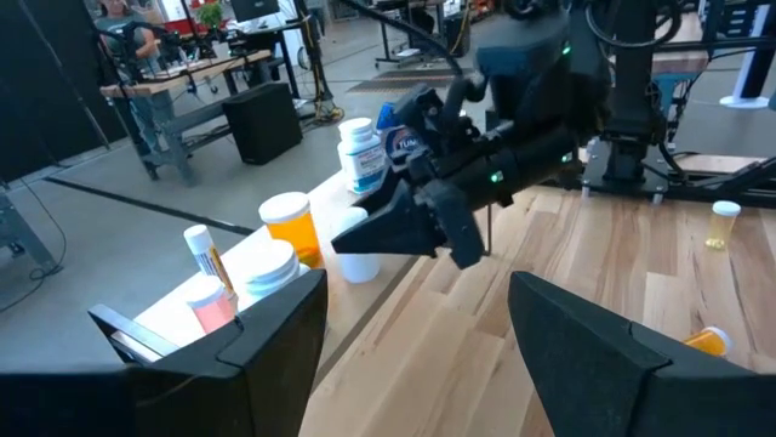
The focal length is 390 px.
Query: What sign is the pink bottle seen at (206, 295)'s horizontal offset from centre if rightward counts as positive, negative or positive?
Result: negative
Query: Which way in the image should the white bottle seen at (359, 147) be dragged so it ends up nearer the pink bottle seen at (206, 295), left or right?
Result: left
